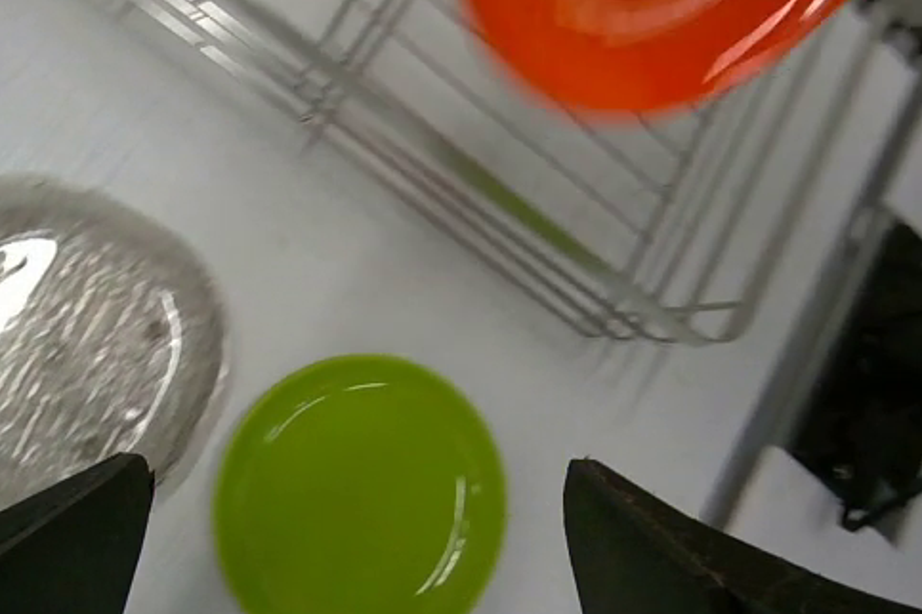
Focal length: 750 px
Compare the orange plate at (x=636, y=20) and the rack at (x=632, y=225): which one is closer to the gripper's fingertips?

The orange plate.

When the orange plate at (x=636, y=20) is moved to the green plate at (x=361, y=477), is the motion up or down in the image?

Down.

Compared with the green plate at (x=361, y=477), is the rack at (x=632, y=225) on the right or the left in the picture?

Right.

